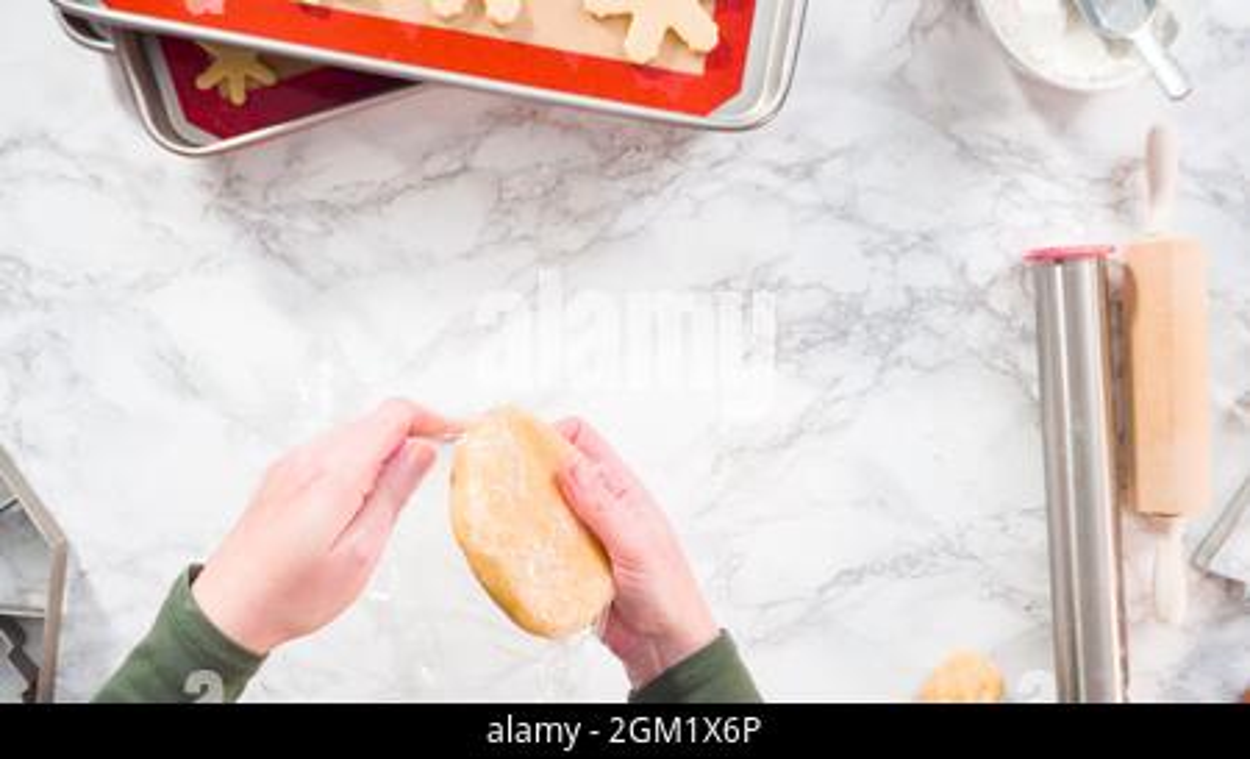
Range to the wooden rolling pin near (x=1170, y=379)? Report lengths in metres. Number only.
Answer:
1.056
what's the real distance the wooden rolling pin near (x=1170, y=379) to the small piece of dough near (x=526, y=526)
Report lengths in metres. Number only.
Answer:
0.385
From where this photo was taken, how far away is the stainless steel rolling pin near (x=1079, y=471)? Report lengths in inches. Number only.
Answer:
42.1
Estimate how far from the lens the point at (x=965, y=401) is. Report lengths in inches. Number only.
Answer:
43.4
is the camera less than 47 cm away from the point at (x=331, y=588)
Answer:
No.
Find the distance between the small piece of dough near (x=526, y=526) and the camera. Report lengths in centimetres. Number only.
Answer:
102.9
